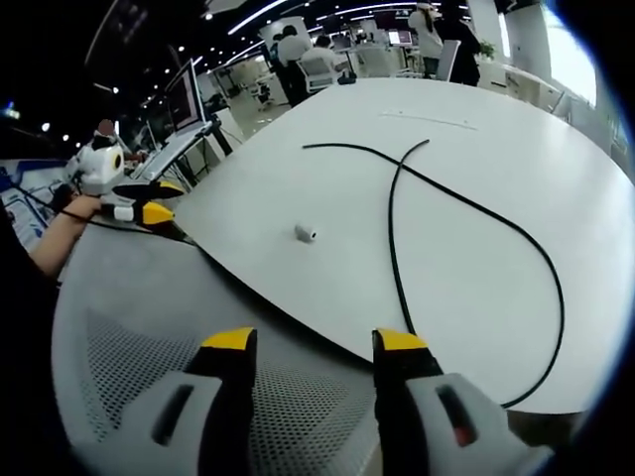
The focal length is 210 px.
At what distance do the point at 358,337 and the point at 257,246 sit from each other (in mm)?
212

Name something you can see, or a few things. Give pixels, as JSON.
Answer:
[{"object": "mesh chair seat", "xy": [128, 377]}]

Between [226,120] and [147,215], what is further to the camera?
[226,120]

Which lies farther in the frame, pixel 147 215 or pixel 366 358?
pixel 147 215

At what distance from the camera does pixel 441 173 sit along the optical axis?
1.014 ft

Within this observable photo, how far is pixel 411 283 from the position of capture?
0.729ft

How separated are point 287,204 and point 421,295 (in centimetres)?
26.6

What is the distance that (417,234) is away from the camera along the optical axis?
256 mm

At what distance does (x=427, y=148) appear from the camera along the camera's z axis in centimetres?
36.0

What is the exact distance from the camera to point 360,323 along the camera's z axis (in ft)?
0.699

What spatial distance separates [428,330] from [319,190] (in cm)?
28.2

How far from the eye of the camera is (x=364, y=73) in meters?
2.540

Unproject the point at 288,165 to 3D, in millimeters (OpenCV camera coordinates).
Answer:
(-70, -175, 459)

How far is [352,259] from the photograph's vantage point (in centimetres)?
26.5

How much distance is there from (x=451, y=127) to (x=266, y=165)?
48.7 cm

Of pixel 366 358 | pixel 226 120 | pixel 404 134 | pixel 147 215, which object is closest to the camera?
pixel 366 358

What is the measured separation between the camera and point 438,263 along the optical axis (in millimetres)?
224

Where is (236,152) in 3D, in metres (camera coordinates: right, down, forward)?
(-0.281, -0.305, 0.638)
